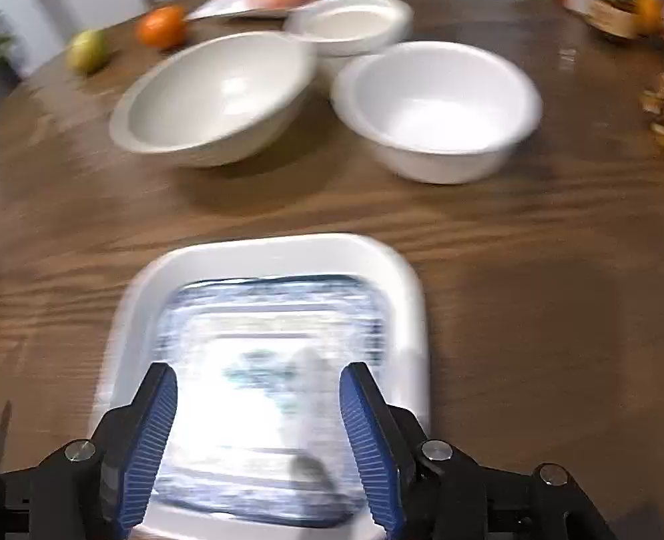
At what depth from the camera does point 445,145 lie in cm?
25.8

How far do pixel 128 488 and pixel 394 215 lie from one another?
0.204 m

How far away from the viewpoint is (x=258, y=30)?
40.5cm

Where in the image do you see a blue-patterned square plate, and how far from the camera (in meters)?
(264,384), 0.187 meters

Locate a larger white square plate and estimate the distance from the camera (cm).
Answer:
(284, 253), 21.3 cm

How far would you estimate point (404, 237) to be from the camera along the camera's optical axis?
0.230 meters

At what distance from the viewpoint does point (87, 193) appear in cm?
30.1

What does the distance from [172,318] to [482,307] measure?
0.166 meters

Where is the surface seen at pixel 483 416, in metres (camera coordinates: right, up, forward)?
(0.072, -0.066, 0.172)

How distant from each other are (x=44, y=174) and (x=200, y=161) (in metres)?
0.233

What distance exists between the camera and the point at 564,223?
21.8cm

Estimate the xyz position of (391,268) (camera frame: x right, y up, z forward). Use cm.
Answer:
(2.7, 0.1, 18.8)

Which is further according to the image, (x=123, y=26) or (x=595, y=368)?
(x=123, y=26)

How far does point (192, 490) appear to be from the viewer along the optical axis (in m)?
0.166

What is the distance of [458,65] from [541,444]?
0.232 metres

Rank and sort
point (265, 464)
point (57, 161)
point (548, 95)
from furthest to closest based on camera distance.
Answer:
1. point (57, 161)
2. point (548, 95)
3. point (265, 464)

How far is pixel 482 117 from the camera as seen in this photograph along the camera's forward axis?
9.94 inches

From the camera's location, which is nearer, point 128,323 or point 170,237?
point 128,323

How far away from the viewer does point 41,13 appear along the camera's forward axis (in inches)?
36.48
